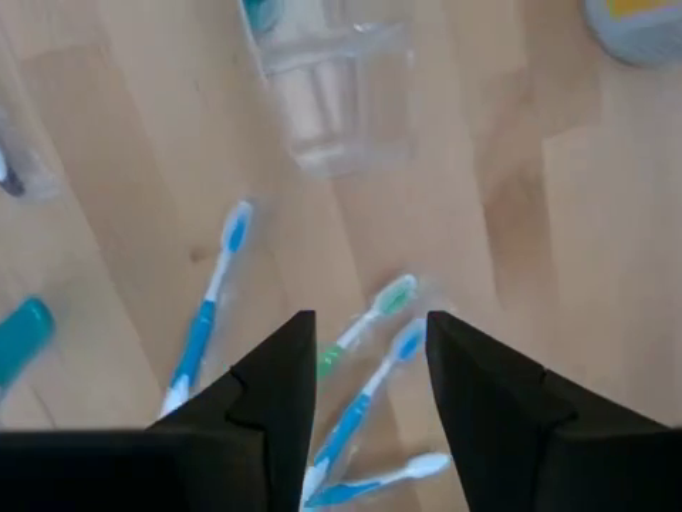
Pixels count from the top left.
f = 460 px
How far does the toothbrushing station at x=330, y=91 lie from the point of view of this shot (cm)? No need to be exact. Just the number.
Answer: 27
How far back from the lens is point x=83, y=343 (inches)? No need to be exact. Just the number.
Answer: 11
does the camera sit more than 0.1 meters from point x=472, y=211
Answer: yes
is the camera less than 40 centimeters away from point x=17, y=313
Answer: yes
